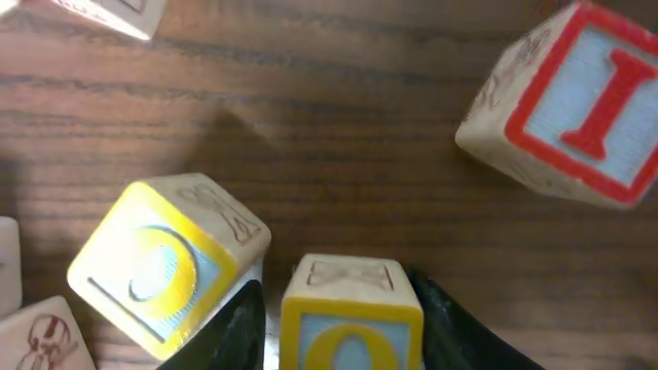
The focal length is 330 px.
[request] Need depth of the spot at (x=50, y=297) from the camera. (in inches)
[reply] 4.1
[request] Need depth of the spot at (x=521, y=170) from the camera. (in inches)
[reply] 3.1
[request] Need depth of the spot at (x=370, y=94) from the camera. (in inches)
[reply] 3.7
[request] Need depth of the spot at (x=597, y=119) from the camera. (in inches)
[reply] 2.5
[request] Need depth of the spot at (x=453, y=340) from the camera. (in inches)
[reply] 2.5
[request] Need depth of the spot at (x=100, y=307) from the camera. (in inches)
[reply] 2.8
